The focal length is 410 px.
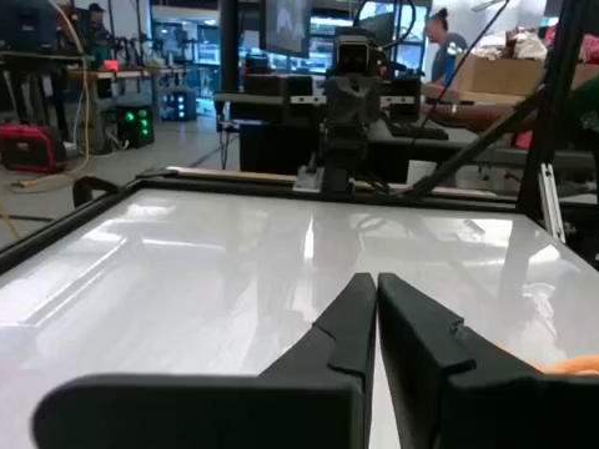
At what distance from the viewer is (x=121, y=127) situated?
4131 millimetres

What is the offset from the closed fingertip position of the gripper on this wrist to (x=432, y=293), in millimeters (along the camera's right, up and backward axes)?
(137, -62, -356)

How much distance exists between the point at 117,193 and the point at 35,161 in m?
3.497

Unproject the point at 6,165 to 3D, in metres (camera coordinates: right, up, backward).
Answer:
(-2.467, 0.502, -3.665)

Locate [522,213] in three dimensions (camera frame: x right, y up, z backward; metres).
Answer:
(0.437, 0.021, -0.752)

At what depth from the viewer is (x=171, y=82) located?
15.353 ft

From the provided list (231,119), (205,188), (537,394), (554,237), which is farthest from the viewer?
(231,119)

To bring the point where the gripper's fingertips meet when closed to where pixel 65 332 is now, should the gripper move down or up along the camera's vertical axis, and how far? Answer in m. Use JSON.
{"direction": "down", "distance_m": 0.078}

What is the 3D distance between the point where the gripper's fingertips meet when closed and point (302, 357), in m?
0.048

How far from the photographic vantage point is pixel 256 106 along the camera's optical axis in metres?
1.265

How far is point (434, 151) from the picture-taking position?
3.917 ft

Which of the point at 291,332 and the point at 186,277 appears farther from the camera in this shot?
the point at 186,277

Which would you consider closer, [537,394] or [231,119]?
[537,394]

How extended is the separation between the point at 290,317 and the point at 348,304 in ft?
1.118

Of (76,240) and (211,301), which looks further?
(76,240)

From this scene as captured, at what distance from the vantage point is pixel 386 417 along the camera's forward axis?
0.297m

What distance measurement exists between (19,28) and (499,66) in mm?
4126

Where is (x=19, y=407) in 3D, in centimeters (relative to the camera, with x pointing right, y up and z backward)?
(-19.9, -13.1, -30.6)

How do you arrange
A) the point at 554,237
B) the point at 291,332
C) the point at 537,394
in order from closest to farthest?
the point at 537,394
the point at 291,332
the point at 554,237

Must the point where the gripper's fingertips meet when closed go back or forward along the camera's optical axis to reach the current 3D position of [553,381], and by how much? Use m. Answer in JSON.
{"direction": "back", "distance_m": 0.074}

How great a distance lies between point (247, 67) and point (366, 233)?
2.751 feet

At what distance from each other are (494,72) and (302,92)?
1262 mm

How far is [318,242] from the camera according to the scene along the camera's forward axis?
1.955 ft

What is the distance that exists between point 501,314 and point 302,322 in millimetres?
219

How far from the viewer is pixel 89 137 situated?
13.013 ft

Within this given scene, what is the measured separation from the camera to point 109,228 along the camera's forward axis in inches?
24.10

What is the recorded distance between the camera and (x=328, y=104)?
0.550 meters
